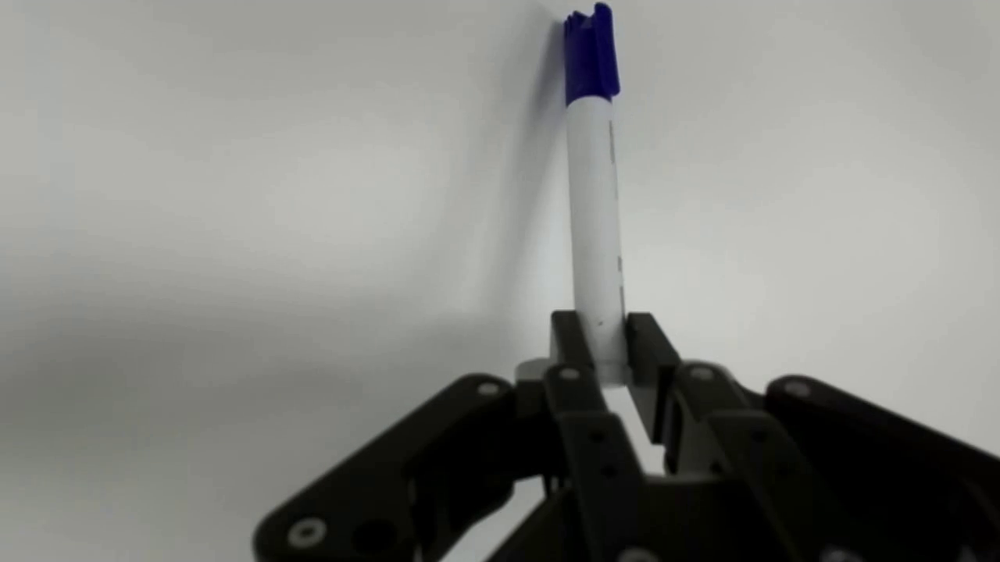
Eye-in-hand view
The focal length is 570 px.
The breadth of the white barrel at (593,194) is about 1.4 cm.
